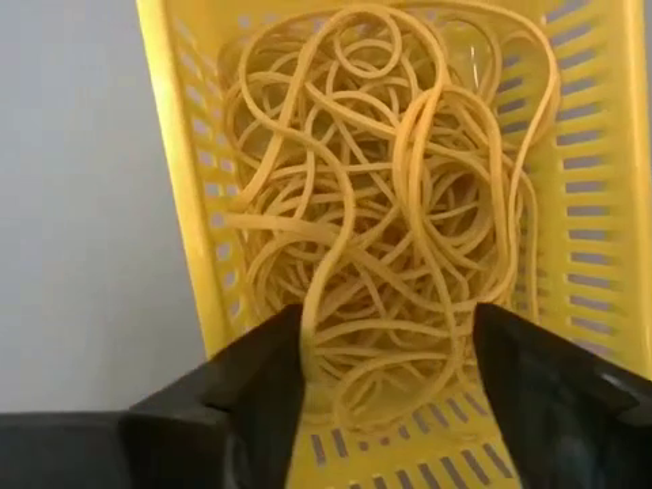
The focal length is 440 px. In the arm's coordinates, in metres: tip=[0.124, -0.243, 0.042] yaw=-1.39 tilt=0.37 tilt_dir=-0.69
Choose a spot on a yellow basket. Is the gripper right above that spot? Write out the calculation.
Yellow basket: pixel (588, 165)
Spot straight below the gripper: (361, 304)
Offset right in the image ≈ 0.064 m
Offset up in the image ≈ 0.041 m
Image right, in the arm's axes = (cos(yaw), sin(yaw)) = (cos(-1.39), sin(-1.39)) = (0.180, -0.984)
Image up, in the arm's axes = (-sin(yaw), cos(yaw)) = (0.984, 0.180)
Move = offset right × image right + offset up × image up = 0.064 × (0.180, -0.984) + 0.041 × (0.984, 0.180) = (0.052, -0.056) m
New position = tip + move = (0.124, -0.243) + (0.052, -0.056) = (0.176, -0.299) m
Distance to move = √(0.052² + (-0.056)²) = 0.076 m
Lined up (within 0.02 m)? 0.076 ≥ 0.02, so no
